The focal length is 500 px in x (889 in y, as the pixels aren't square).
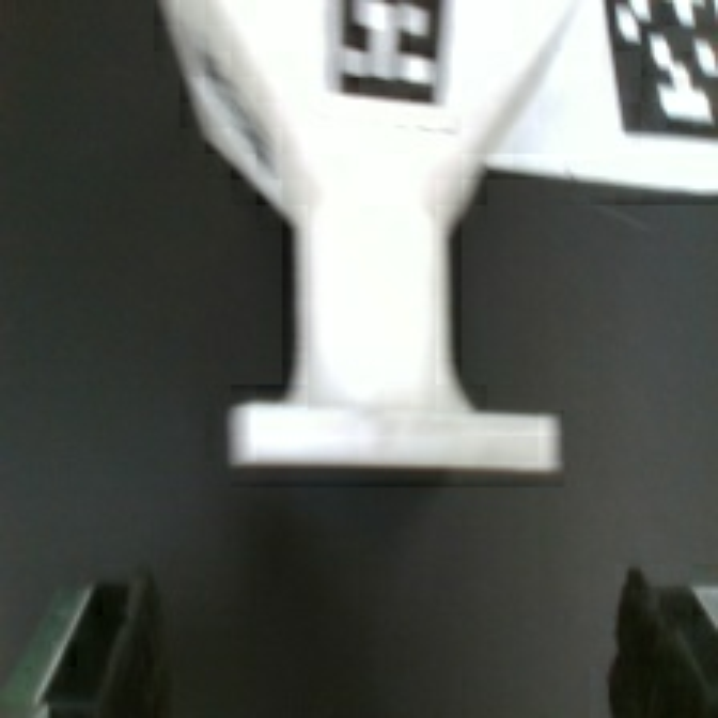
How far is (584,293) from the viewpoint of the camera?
0.165 m

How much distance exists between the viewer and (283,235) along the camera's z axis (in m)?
0.156

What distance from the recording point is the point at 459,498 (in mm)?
145

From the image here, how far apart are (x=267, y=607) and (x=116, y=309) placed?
6.5 cm

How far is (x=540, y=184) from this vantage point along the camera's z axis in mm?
172

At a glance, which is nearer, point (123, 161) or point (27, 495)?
point (27, 495)

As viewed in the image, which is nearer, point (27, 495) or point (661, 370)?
point (27, 495)

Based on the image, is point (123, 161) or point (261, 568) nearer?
point (261, 568)

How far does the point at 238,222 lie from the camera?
15.5cm

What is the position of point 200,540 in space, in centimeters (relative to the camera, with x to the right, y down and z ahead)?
(-4.3, 2.8, 13.4)

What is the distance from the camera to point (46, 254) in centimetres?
14.5

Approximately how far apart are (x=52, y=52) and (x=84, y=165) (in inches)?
1.02

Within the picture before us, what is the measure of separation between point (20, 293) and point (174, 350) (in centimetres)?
4.3

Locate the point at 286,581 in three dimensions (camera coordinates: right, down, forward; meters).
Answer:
(-0.020, 0.034, 0.134)

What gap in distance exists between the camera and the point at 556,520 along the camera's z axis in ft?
0.482

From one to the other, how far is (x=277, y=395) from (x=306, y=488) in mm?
17

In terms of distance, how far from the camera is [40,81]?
15.7 centimetres

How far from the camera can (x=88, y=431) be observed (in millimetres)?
137

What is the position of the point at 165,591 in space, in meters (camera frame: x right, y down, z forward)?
(-0.051, 0.034, 0.130)

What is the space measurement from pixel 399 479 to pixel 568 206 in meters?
0.081

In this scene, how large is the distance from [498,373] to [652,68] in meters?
0.100
